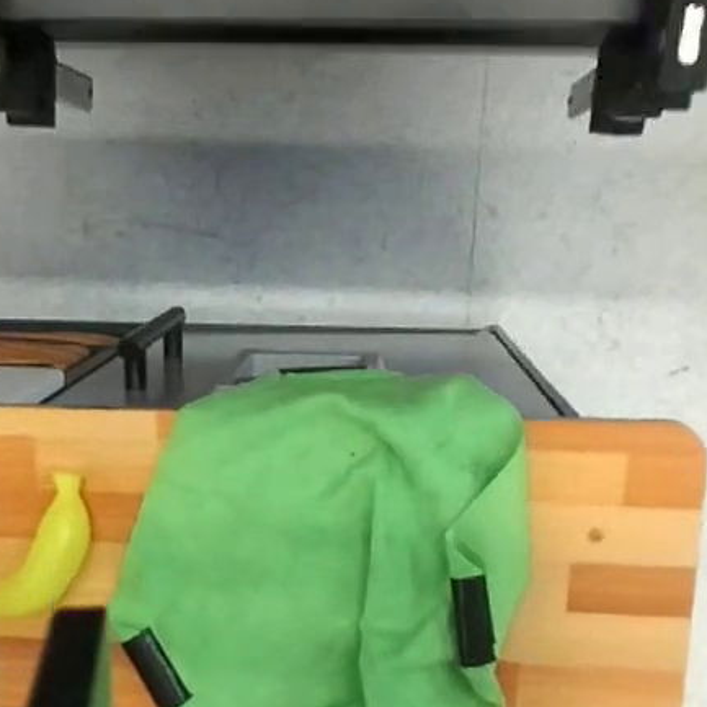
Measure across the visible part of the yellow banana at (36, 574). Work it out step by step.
Physical size ≈ 8.2 cm
Edge pixels: (11, 618), (82, 497)
Size in the image = sqrt((82 - 11)^2 + (618 - 497)^2) = 140 px
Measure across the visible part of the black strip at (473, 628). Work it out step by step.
Physical size ≈ 4.8 cm
Edge pixels: (467, 577), (479, 668)
Size in the image = sqrt((479 - 467)^2 + (668 - 577)^2) = 92 px
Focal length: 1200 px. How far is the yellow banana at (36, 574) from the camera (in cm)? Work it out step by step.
Distance from the camera = focal length * physical size / size in the image = 1200 * 8.2 / 140 = 70.3 cm
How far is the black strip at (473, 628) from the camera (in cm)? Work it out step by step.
Distance from the camera = focal length * physical size / size in the image = 1200 * 4.8 / 92 = 62.6 cm
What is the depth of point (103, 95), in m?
1.165
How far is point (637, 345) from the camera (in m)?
1.158
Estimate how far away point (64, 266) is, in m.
1.224
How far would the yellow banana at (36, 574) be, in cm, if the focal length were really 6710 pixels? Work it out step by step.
Distance from the camera = focal length * physical size / size in the image = 6710 * 8.2 / 140 = 393.0 cm
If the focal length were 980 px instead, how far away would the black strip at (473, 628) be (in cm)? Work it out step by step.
Distance from the camera = focal length * physical size / size in the image = 980 * 4.8 / 92 = 51.1 cm
